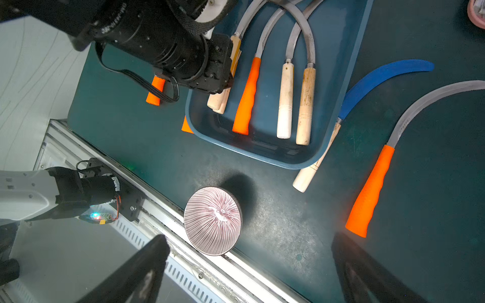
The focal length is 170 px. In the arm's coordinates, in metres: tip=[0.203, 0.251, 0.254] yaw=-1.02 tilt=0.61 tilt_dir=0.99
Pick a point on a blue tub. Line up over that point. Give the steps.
Blue tub: at (337, 21)
Going straight down, the gripper lands at: (281, 188)
Gap right in the image ≈ 0.103 m
Gap up in the image ≈ 0.286 m
Image right, in the arm's axes = (cos(yaw), sin(yaw)) = (cos(-1.02), sin(-1.02)) = (0.523, -0.852)
Image up, in the arm's axes = (-sin(yaw), cos(yaw)) = (0.852, 0.523)
Move = gap right * image right + gap up * image up = 0.103 * (0.523, -0.852) + 0.286 * (0.852, 0.523) = (0.298, 0.062) m
Target = tip + move = (0.203, 0.251) + (0.298, 0.062) = (0.501, 0.313) m
Length of the move = sqrt(0.298^2 + 0.062^2) = 0.304 m
Lined up before the move (within 0.02 m)? 0.304 >= 0.02, so no
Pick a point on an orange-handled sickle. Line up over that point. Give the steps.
Orange-handled sickle: at (243, 114)
Going straight down, the gripper lands at: (281, 188)
Gap right in the image ≈ -0.069 m
Gap up in the image ≈ 0.133 m
Image right, in the arm's axes = (cos(yaw), sin(yaw)) = (cos(-1.02), sin(-1.02)) = (0.523, -0.852)
Image up, in the arm's axes = (-sin(yaw), cos(yaw)) = (0.852, 0.523)
Move = gap right * image right + gap up * image up = -0.069 * (0.523, -0.852) + 0.133 * (0.852, 0.523) = (0.077, 0.128) m
Target = tip + move = (0.203, 0.251) + (0.077, 0.128) = (0.280, 0.379) m
Length of the move = sqrt(0.077^2 + 0.128^2) = 0.149 m
Lined up before the move (within 0.02 m)? 0.149 >= 0.02, so no
